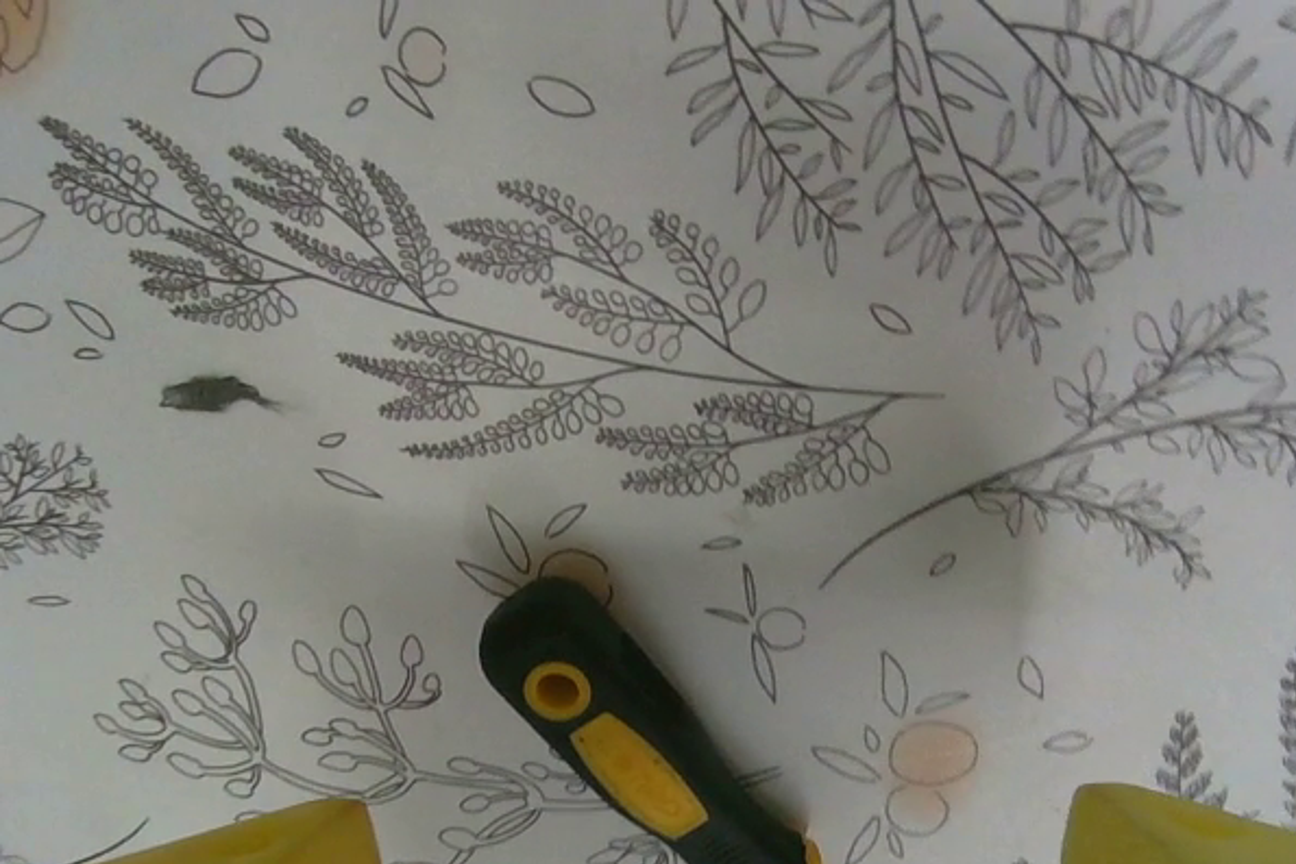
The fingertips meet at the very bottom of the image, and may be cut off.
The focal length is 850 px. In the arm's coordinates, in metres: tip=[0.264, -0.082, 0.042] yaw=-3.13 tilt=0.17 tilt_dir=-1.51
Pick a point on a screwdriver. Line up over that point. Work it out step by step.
Screwdriver: pixel (569, 669)
Where the gripper would land: (720, 713)
Offset right in the picture ≈ -0.019 m
Offset up in the picture ≈ 0.012 m
Picture right, in the arm's axes = (cos(yaw), sin(yaw)) = (cos(-3.13), sin(-3.13)) = (-1.000, -0.012)
Picture up, in the arm's axes = (-sin(yaw), cos(yaw)) = (0.012, -1.000)
Move = offset right × picture right + offset up × picture up = -0.019 × (-1.000, -0.012) + 0.012 × (0.012, -1.000) = (0.019, -0.012) m
New position = tip + move = (0.264, -0.082) + (0.019, -0.012) = (0.283, -0.094) m
Distance to move = √(0.019² + (-0.012)²) = 0.022 m
Lined up to begin with (within 0.02 m)? 0.022 ≥ 0.02, so no
